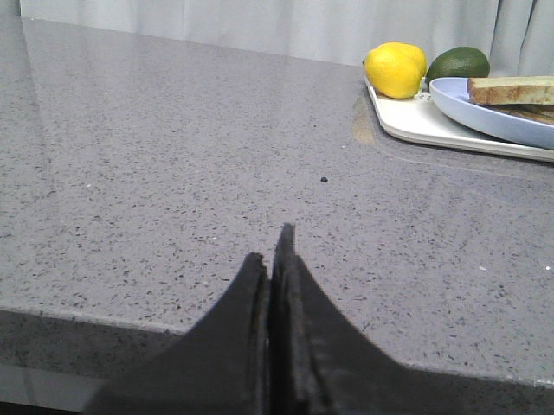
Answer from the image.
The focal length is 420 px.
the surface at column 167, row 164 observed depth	12.8 in
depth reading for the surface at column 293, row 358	2.9 in
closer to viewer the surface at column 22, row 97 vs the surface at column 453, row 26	The surface at column 22, row 97
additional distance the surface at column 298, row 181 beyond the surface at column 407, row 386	10.4 in
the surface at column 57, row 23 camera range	29.7 in
